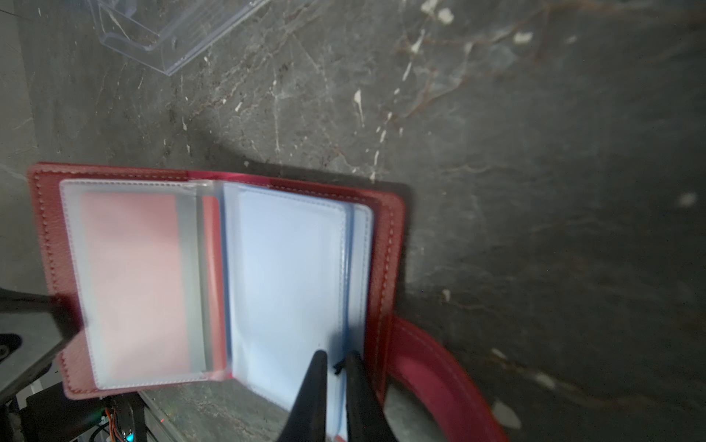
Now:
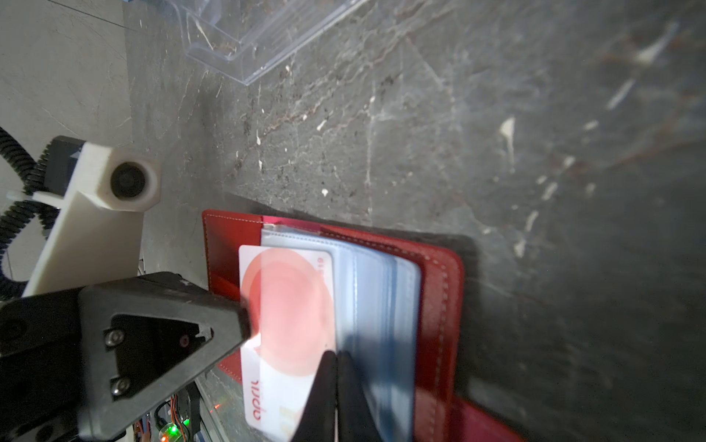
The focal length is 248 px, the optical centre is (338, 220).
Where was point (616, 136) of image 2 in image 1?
[408, 97]
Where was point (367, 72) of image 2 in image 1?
[269, 61]
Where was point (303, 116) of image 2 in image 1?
[223, 100]
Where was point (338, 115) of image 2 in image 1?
[251, 97]
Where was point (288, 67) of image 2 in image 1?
[206, 58]
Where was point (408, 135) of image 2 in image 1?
[301, 108]
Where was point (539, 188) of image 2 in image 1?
[378, 135]
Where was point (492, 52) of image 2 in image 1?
[344, 45]
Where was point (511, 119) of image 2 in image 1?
[359, 91]
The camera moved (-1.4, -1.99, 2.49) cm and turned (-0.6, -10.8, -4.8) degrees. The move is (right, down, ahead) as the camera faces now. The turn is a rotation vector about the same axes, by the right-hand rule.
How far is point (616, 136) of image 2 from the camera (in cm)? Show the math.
In image 1: (408, 97)
Lens distortion: small, but non-square pixels can throw off triangulation
Depth by eye ≈ 4.8 cm
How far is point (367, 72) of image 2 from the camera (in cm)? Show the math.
In image 1: (269, 61)
Lens distortion: small, but non-square pixels can throw off triangulation
Depth by eye ≈ 8.5 cm
